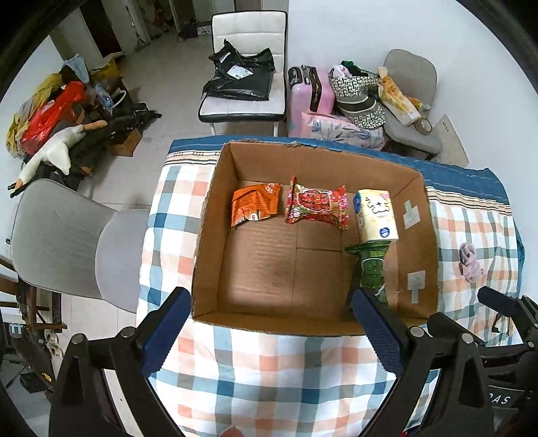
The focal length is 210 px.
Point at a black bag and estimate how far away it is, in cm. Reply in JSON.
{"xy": [242, 77], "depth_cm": 85.2}
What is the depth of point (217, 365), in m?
0.283
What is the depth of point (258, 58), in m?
0.836
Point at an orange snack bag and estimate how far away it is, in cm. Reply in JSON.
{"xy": [256, 205], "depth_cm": 32.3}
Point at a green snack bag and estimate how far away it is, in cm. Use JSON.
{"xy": [372, 269], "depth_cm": 28.8}
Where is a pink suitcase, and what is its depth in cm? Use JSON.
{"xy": [309, 94], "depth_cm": 86.7}
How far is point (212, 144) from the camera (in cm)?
42.0
